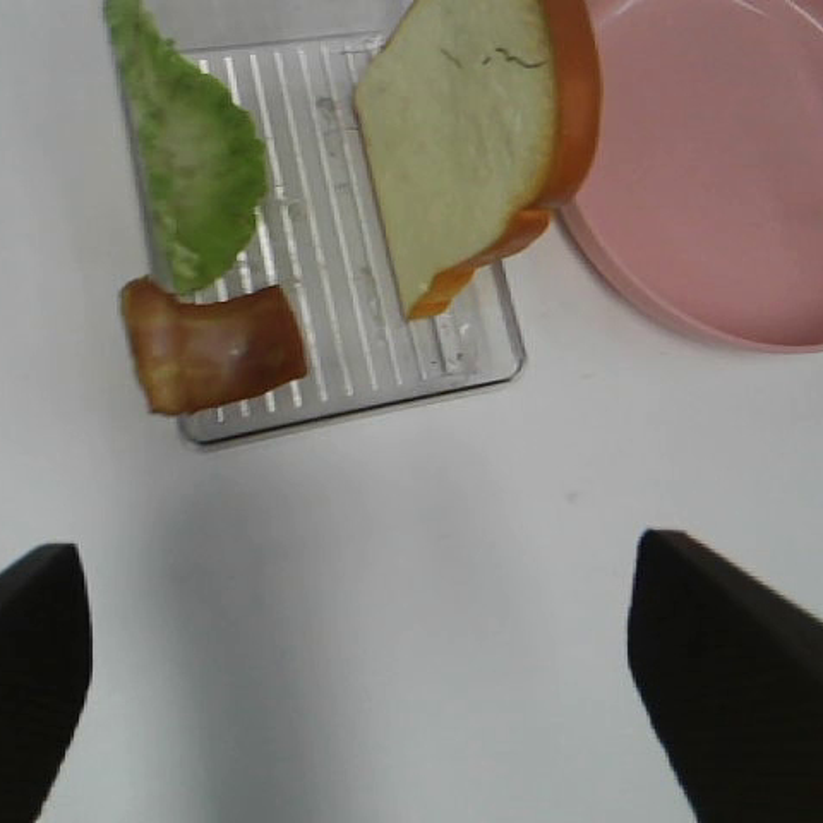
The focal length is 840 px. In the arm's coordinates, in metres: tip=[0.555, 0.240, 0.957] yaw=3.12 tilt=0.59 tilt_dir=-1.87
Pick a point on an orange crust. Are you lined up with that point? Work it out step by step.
Orange crust: pixel (573, 47)
Where the gripper would land: (241, 562)
Offset right in the picture: about 0.083 m
Offset up in the picture: about 0.154 m
Picture right, in the arm's axes = (cos(yaw), sin(yaw)) = (cos(3.12), sin(3.12)) = (-1.000, 0.022)
Picture up, in the arm's axes = (-sin(yaw), cos(yaw)) = (-0.022, -1.000)
Move = offset right * picture right + offset up * picture up = 0.083 * (-1.000, 0.022) + 0.154 * (-0.022, -1.000) = (-0.086, -0.152) m
Target = tip + move = (0.555, 0.240) + (-0.086, -0.152) = (0.469, 0.088) m
Length of the move = sqrt((-0.086)^2 + (-0.152)^2) = 0.175 m
Lined up (within 0.02 m)? 0.175 >= 0.02, so no
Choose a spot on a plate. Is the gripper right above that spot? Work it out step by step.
Plate: pixel (741, 204)
Where the gripper would land: (241, 562)
Offset right in the picture: about 0.233 m
Offset up in the picture: about 0.172 m
Picture right, in the arm's axes = (cos(yaw), sin(yaw)) = (cos(3.12), sin(3.12)) = (-1.000, 0.022)
Picture up, in the arm's axes = (-sin(yaw), cos(yaw)) = (-0.022, -1.000)
Move = offset right * picture right + offset up * picture up = 0.233 * (-1.000, 0.022) + 0.172 * (-0.022, -1.000) = (-0.237, -0.167) m
Target = tip + move = (0.555, 0.240) + (-0.237, -0.167) = (0.318, 0.073) m
Length of the move = sqrt((-0.237)^2 + (-0.167)^2) = 0.290 m
Lined up (within 0.02 m)? 0.290 >= 0.02, so no
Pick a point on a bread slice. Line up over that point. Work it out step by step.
Bread slice: pixel (479, 103)
Where the gripper would land: (241, 562)
Offset right in the picture: about 0.069 m
Offset up in the picture: about 0.157 m
Picture right, in the arm's axes = (cos(yaw), sin(yaw)) = (cos(3.12), sin(3.12)) = (-1.000, 0.022)
Picture up, in the arm's axes = (-sin(yaw), cos(yaw)) = (-0.022, -1.000)
Move = offset right * picture right + offset up * picture up = 0.069 * (-1.000, 0.022) + 0.157 * (-0.022, -1.000) = (-0.072, -0.155) m
Target = tip + move = (0.555, 0.240) + (-0.072, -0.155) = (0.483, 0.085) m
Length of the move = sqrt((-0.072)^2 + (-0.155)^2) = 0.171 m
Lined up before the move (within 0.02 m)? 0.171 >= 0.02, so no
